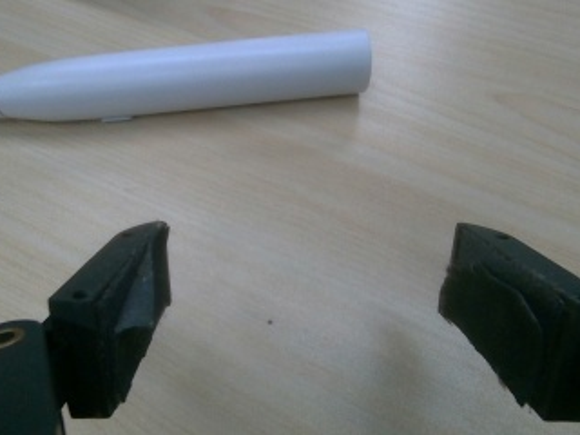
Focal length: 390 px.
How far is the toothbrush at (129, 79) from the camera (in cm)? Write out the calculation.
Actual size ~ 2.4 cm
Edge pixels: (126, 53), (133, 114)
Apparent size = sqrt((133 - 126)**2 + (114 - 53)**2) = 61 px
Depth = focal length * actual size / apparent size = 390 * 2.4 / 61 = 15.3 cm
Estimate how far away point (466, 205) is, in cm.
14.6
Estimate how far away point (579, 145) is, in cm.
15.8
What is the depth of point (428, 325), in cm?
12.5
